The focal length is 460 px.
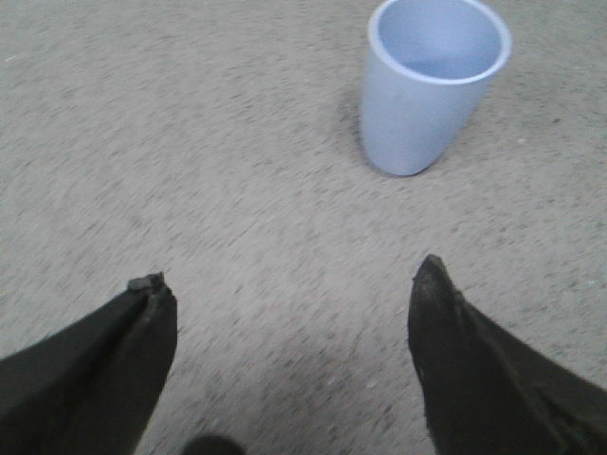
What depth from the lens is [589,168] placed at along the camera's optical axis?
1.146 feet

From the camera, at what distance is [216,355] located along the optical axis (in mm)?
273

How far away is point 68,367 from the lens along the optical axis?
69 mm

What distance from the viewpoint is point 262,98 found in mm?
381

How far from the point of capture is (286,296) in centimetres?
29.3

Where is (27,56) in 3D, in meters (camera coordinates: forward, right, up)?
(0.399, -0.235, 0.128)

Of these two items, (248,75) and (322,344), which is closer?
(322,344)

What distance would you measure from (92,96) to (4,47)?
0.104 meters

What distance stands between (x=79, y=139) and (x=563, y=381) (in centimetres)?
35.9

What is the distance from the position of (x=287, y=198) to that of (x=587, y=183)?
0.219 meters

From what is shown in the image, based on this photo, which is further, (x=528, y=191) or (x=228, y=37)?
(x=228, y=37)

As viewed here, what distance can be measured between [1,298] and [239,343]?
0.150 meters

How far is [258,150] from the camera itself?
1.157 ft

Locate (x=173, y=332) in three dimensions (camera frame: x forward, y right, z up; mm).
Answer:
(107, -30, -29)

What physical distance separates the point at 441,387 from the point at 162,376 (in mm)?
60

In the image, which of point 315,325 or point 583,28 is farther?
point 583,28

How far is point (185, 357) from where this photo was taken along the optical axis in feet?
0.894

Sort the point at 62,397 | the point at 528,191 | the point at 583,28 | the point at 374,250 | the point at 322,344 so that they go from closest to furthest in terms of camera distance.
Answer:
the point at 62,397, the point at 322,344, the point at 374,250, the point at 528,191, the point at 583,28

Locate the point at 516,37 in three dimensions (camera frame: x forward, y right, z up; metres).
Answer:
(0.426, 0.193, 0.154)

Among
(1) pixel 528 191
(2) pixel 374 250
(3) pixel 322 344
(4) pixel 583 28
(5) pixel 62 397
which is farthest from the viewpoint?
(4) pixel 583 28

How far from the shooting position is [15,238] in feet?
1.013

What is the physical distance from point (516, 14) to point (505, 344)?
44.8 centimetres

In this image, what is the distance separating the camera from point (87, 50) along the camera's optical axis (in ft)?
1.325
